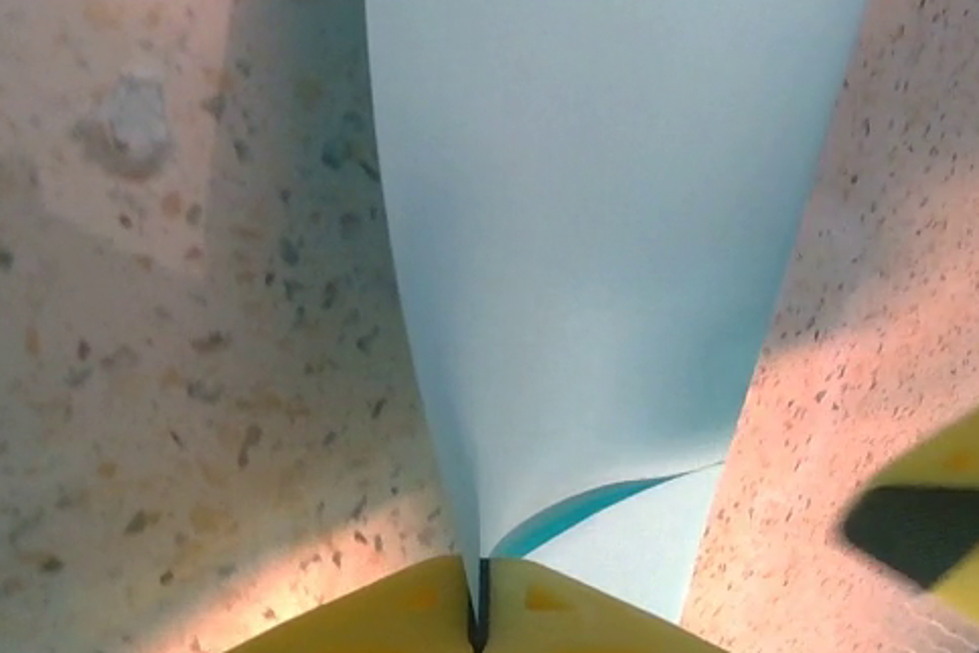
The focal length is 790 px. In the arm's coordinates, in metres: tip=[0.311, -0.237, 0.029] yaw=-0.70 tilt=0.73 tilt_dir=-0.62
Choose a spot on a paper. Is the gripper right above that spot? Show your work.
Paper: pixel (617, 11)
Going straight down, the gripper lands at: (384, 518)
Offset right in the image ≈ 0.040 m
Offset up in the image ≈ 0.063 m
Image right, in the arm's axes = (cos(yaw), sin(yaw)) = (cos(-0.70), sin(-0.70)) = (0.765, -0.644)
Image up, in the arm's axes = (-sin(yaw), cos(yaw)) = (0.644, 0.765)
Move = offset right × image right + offset up × image up = 0.040 × (0.765, -0.644) + 0.063 × (0.644, 0.765) = (0.071, 0.022) m
Target = tip + move = (0.311, -0.237) + (0.071, 0.022) = (0.382, -0.215) m
Length of the move = √(0.071² + 0.022²) = 0.074 m
Lined up (within 0.02 m)? 0.074 ≥ 0.02, so no
